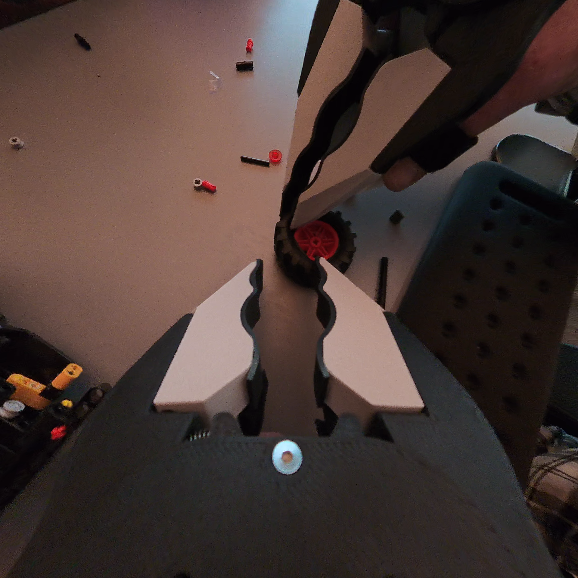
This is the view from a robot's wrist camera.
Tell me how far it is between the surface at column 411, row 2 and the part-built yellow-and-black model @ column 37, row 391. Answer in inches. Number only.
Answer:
9.9
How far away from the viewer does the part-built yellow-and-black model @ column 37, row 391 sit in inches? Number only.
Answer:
5.1
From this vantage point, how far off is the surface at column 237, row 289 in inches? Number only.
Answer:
4.2
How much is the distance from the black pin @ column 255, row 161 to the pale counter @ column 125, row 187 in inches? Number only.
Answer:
4.1
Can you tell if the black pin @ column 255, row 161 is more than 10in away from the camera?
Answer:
No
